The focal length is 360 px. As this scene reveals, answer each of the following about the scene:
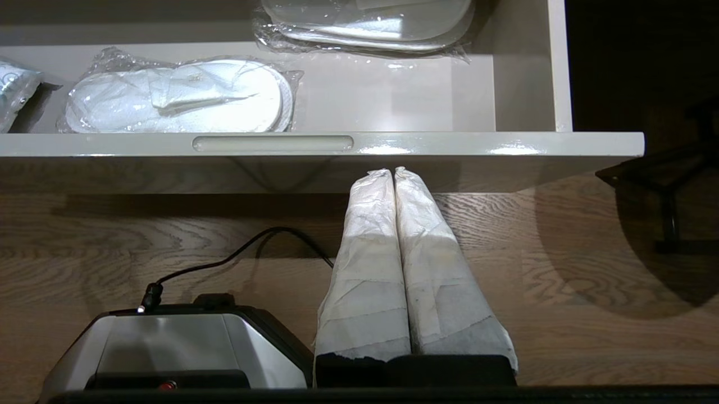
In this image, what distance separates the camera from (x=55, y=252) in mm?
856

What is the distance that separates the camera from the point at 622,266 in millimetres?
823

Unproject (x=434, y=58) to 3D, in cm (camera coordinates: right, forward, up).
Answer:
(9.8, 48.6, 19.7)

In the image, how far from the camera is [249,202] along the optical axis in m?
0.859

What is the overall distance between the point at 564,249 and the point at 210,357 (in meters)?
0.768

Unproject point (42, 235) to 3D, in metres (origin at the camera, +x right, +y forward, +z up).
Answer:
(-0.772, 0.861, -0.076)

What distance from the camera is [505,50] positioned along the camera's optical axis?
1.428 ft

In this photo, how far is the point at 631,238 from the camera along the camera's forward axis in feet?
2.724

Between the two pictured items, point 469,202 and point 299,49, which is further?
point 469,202

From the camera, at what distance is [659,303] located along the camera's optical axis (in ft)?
2.666

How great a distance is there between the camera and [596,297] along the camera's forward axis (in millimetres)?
816

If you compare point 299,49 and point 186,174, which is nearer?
point 186,174

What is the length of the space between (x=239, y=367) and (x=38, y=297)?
0.632 meters

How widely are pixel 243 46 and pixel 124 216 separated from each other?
0.602 metres

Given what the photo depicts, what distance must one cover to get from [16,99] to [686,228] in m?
1.282

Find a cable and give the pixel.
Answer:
(218,264)

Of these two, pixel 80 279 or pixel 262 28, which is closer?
pixel 262 28

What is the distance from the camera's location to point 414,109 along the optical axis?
1.564 ft
